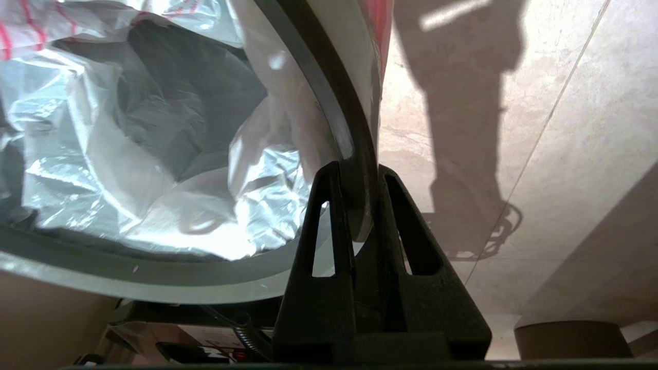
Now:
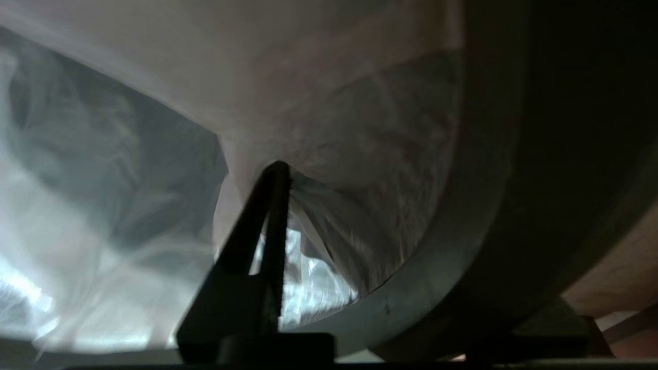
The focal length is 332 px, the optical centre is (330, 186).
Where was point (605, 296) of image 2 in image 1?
[628, 301]
